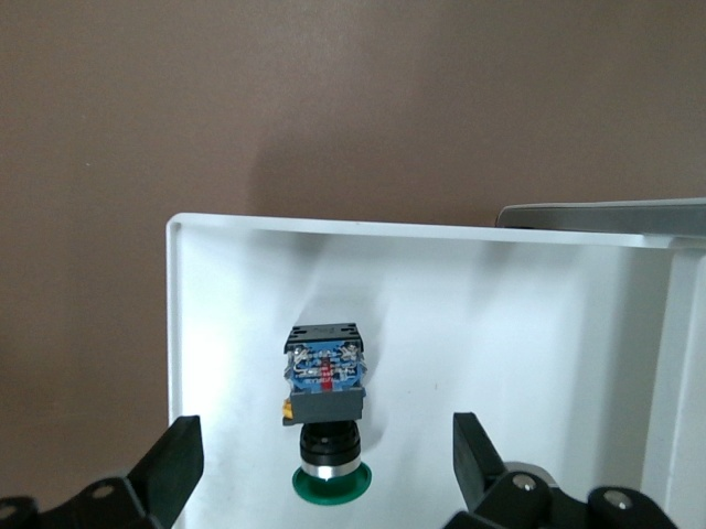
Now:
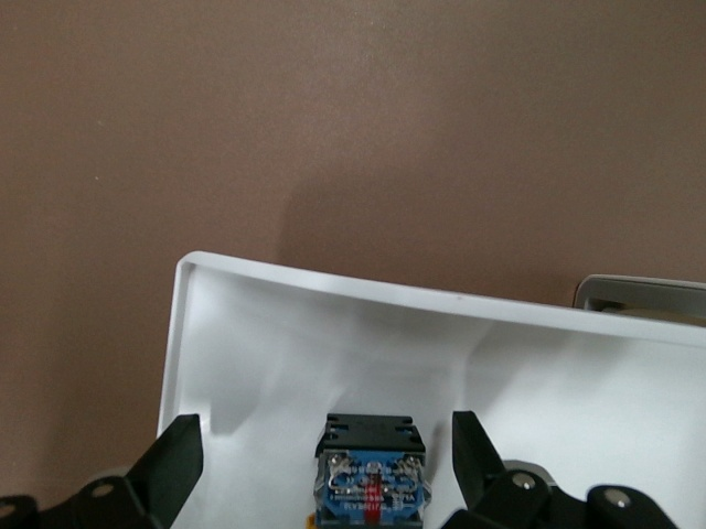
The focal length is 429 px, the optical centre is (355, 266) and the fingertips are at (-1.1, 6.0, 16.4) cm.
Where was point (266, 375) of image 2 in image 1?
[245, 302]
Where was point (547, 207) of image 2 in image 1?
[467, 154]
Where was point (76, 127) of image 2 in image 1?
[64, 122]
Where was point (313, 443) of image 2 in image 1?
[284, 348]
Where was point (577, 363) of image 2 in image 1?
[475, 270]
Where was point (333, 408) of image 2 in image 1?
[297, 320]
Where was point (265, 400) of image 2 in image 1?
[245, 320]
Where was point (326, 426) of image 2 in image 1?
[291, 333]
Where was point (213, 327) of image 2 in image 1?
[202, 269]
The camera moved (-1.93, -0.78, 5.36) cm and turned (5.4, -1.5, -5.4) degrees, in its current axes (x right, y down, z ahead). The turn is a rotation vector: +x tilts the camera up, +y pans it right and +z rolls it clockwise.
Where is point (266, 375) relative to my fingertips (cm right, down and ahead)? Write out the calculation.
In image 1: (245, 302)
Lens distortion: small
With the camera's turn undone = (245, 302) rotated by (-5.4, 1.5, 5.4) degrees = (251, 333)
Shift in y = 333 - 375 = -42 px
Pixels from centre = 333 - 266 = 67 px
Depth = (focal length * move down - pixels from centre * move ahead) / shift = (429 * (-0.78) - 67 * 5.36) / (-42) = (-334.62 - 359.12) / (-42) = -693.74 / (-42) = 16.5 cm
Right of the camera = (x - centre x) * depth / focal length = (266 - 355) * 16.5 / 429 = -3.4 cm
Down from the camera = (y - centre y) * depth / focal length = (375 - 266) * 16.5 / 429 = 4.2 cm
Offset = (right, down, depth) - fingertips = (-3.4, 4.2, 16.5) - (-1.1, 6.0, 16.4) = (-2.3, -1.8, 0.1) cm
Would closing now pinch that exact spot? maybe
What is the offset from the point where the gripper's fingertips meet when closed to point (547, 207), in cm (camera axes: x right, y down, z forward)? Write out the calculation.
In image 1: (467, 154)
Lens distortion: small
With the camera's turn undone = (467, 154) rotated by (-5.4, 1.5, 5.4) degrees = (485, 207)
Shift in x = 485 - 547 = -62 px
Pixels from centre = 485 - 355 = 130 px
Depth = (focal length * move right - pixels from centre * move ahead) / shift = (429 * (-1.93) - 130 * 5.36) / (-62) = (-827.97 - 696.8) / (-62) = -1524.77 / (-62) = 24.6 cm
Right of the camera = (x - centre x) * depth / focal length = (547 - 355) * 24.6 / 429 = 11.0 cm
Down from the camera = (y - centre y) * depth / focal length = (207 - 266) * 24.6 / 429 = -3.4 cm
Offset = (right, down, depth) - fingertips = (11.0, -3.4, 24.6) - (-1.1, 6.0, 16.4) = (12.1, -9.4, 8.2) cm
Would closing now pinch that exact spot? no
